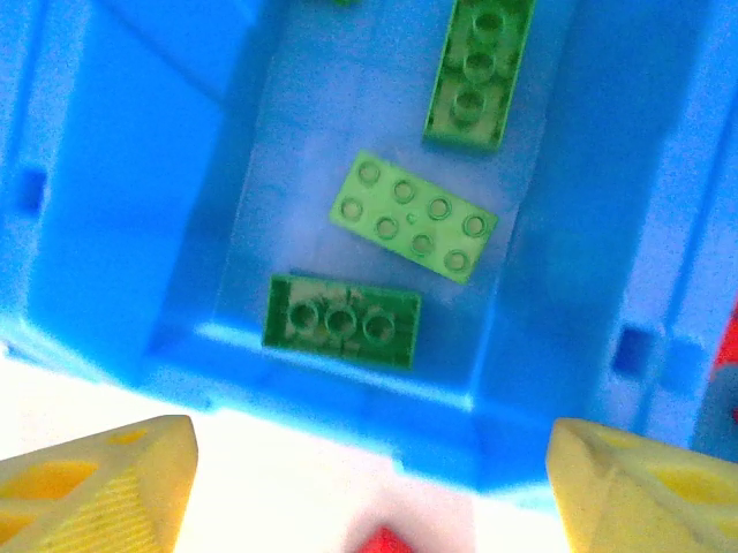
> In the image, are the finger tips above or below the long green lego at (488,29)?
below
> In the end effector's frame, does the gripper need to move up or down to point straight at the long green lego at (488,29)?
up
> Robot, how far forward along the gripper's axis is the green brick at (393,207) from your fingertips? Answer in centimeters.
~11.2 centimeters
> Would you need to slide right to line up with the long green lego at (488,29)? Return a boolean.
true
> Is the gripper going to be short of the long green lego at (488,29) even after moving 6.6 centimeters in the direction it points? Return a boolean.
true
